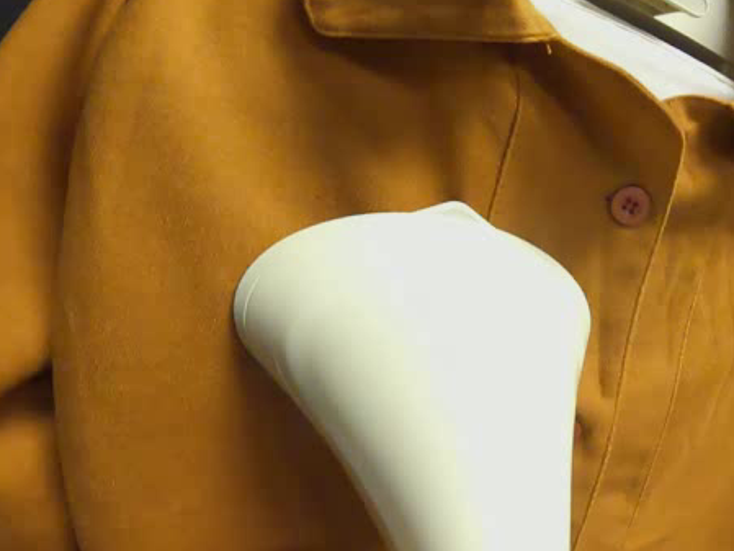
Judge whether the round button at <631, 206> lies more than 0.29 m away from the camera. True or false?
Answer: False
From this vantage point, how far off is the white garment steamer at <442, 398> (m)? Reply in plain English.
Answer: The depth of the white garment steamer at <442, 398> is 0.110 m.
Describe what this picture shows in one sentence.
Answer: A smooth white object that looks like a handheld garment steamer is in front of an orange-brown collared garment with buttons.
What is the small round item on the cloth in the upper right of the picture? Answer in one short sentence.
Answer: It is a reddish-brown button.
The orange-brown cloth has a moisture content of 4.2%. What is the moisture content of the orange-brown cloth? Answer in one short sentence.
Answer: Its moisture content is 4.2%.
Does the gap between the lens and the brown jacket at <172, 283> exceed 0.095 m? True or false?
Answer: True
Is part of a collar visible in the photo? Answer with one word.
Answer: Yes
